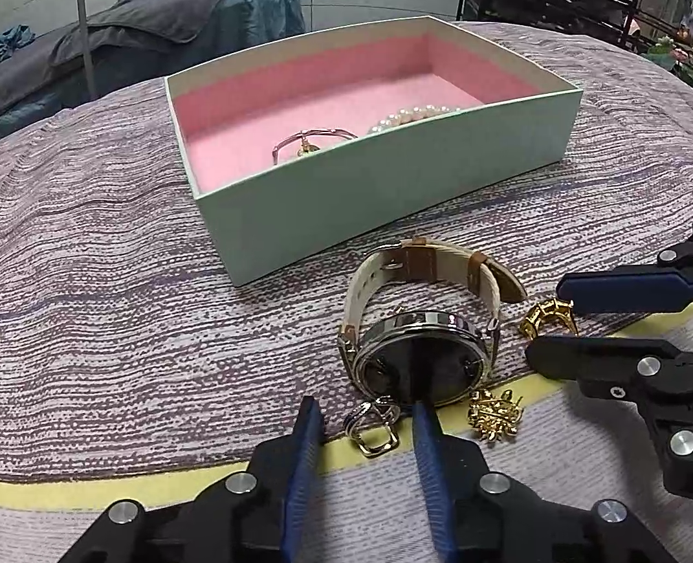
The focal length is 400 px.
Of the surface at (358, 486) and the surface at (93, 375), the one farther from the camera is the surface at (93, 375).
Of the surface at (619, 343) and the surface at (246, 411), the one farther from the camera is the surface at (246, 411).
Of the surface at (57, 127) and the surface at (245, 251), the one farther from the camera is the surface at (57, 127).
